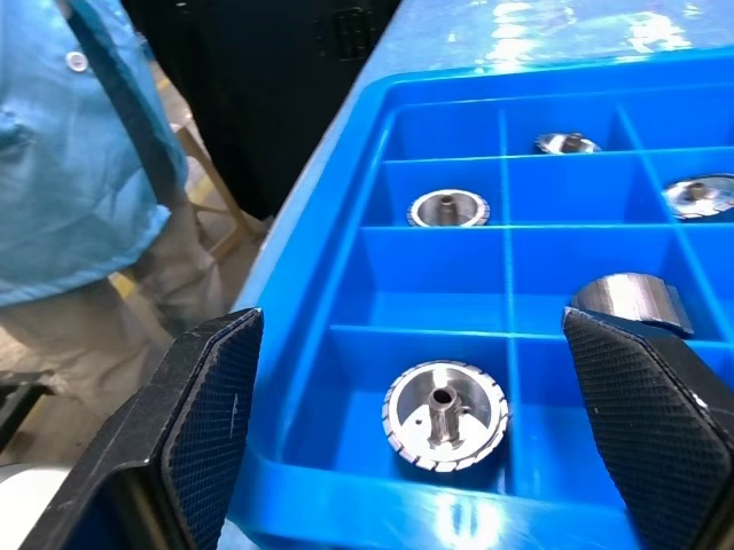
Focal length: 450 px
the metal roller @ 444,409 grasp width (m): 0.035
